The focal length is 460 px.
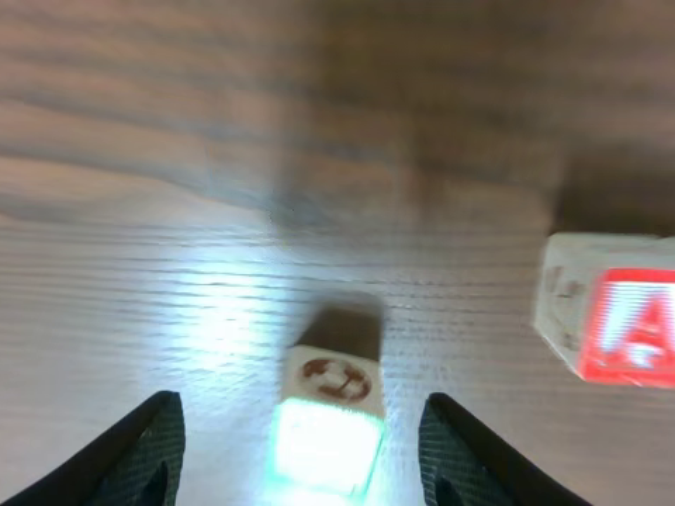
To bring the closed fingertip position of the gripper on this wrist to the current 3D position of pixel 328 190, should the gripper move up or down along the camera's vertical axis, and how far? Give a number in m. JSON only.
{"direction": "up", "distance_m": 0.052}

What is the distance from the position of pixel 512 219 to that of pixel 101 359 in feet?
0.469

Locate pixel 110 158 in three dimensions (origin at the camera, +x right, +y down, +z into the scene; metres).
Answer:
(-0.069, -0.029, 0.133)

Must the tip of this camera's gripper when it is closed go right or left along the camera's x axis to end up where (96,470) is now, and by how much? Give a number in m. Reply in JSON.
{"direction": "left", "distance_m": 0.023}

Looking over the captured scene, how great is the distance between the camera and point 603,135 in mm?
131

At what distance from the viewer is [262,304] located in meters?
0.147

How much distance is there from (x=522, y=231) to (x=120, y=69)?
0.413 ft

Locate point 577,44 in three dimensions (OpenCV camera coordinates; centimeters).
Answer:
(6.2, -5.4, 12.4)

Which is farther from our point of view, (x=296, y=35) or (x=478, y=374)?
(x=478, y=374)

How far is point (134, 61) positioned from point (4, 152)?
52mm

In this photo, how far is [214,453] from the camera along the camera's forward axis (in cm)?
16.5

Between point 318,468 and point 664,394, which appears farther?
point 664,394

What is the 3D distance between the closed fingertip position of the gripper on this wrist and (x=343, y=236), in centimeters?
6.1

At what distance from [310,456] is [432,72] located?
11.1 cm

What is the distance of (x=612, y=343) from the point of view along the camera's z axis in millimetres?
116

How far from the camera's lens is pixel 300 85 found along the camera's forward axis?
127 millimetres

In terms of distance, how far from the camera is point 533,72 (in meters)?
0.126

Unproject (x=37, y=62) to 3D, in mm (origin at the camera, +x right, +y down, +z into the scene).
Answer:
(-88, -56, 125)

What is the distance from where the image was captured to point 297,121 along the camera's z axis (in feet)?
0.426

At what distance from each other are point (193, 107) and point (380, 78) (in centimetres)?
5.4

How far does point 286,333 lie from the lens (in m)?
0.150

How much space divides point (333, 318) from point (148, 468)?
8.1 centimetres

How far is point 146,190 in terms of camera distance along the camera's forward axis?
5.36 inches

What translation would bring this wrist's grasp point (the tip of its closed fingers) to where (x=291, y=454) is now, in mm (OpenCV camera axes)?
(-4, 23, 33)

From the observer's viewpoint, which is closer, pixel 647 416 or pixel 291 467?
pixel 291 467
